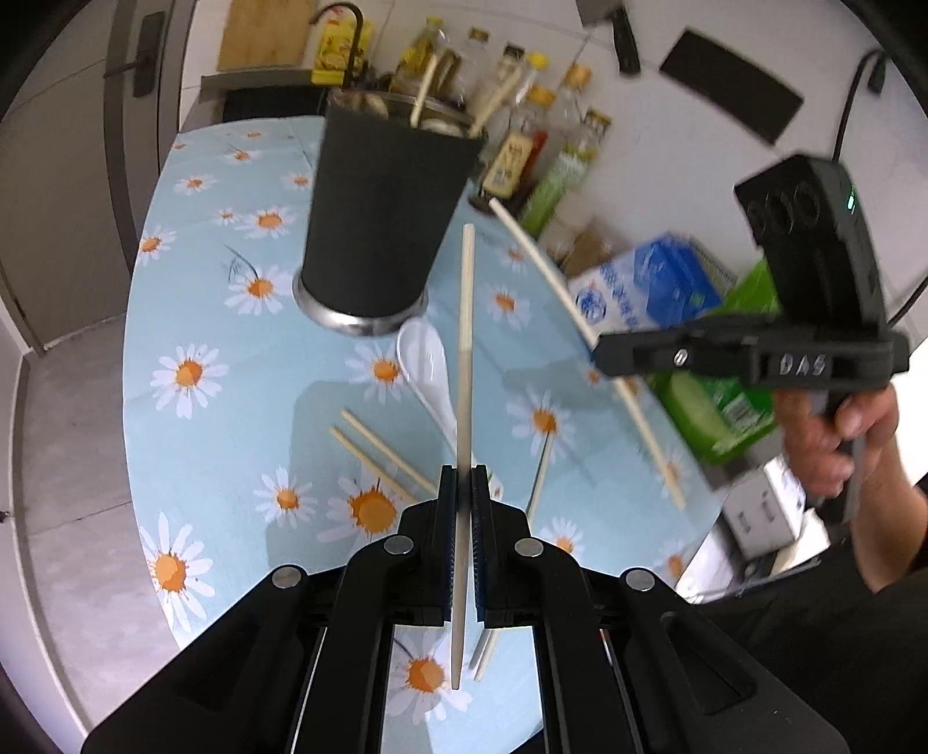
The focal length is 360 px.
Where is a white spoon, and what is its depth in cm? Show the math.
Location: (420, 352)
Endpoints: (410, 388), (448, 381)
Size in pixels = sqrt((448 - 410)**2 + (388 - 381)**2) = 39 px
Actual size ~ 2.8 cm
Depth = focal length * actual size / size in pixels = 360 * 2.8 / 39 = 25.8 cm
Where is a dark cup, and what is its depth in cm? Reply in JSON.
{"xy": [388, 189], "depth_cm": 18.1}
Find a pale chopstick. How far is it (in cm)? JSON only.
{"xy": [349, 417], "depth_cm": 22.9}
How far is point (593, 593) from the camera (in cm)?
6.9
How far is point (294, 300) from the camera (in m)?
0.266
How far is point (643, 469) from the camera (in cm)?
30.5
